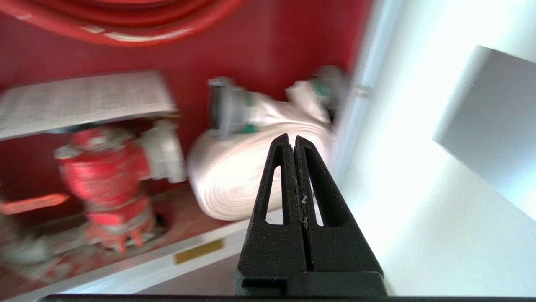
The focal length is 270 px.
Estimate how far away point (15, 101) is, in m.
0.33
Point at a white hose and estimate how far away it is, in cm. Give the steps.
Pixel: (226, 162)
Endpoints: (195, 196), (308, 113)
Apparent span = sqrt((308 - 195)^2 + (196 - 113)^2) = 140 px
Actual span: about 25.5 cm
Depth = focal length * actual span / apparent span = 270 * 25.5 / 140 = 49.2 cm
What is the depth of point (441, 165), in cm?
35.8
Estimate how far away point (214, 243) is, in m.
0.51
